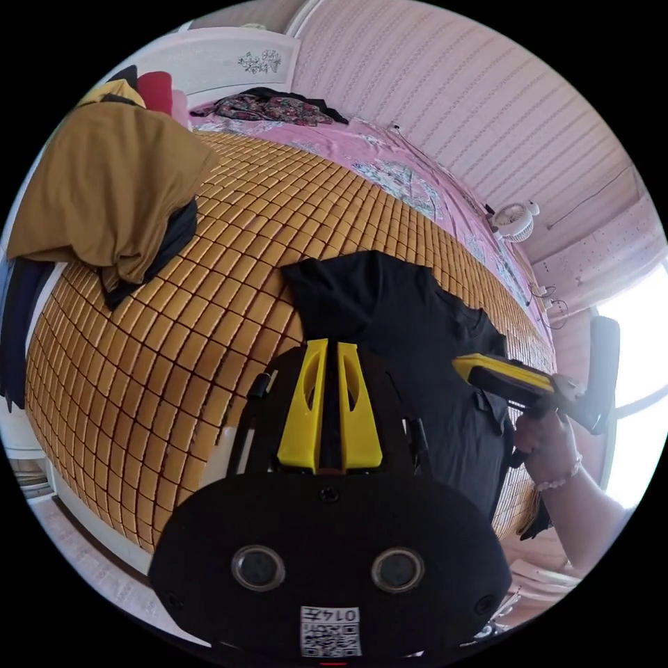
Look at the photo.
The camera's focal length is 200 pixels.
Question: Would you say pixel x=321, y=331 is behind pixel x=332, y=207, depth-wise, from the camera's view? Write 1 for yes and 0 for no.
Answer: 0

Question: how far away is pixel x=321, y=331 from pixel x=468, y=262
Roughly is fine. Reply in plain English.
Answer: Roughly 0.49 metres in a straight line.

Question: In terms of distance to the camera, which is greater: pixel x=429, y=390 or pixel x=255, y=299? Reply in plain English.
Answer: Pixel x=429, y=390, it's more distant.

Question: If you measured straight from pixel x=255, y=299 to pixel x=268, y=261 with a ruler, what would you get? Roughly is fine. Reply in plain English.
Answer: Looks like 0.06 metres.

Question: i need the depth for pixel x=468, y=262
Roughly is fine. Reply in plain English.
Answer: It's 0.45 metres away.

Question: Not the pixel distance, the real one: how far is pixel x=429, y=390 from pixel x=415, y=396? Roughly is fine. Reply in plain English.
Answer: I'd say 0.03 metres.

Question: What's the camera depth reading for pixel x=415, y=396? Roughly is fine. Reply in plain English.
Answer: Estimated at 0.25 metres.

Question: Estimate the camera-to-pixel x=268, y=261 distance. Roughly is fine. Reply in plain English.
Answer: Estimated at 0.23 metres.

